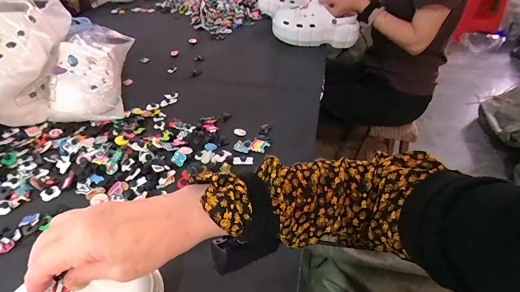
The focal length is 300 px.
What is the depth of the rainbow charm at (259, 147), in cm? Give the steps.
Opposite edges: (251, 142), (269, 146)
True size ≈ 3.4 cm
Size in pixels = √((269 − 251)² + (146 − 142)²) = 18 px
Depth = focal length × true size ÷ size in pixels = 300 × 3.4 ÷ 18 = 56.7 cm
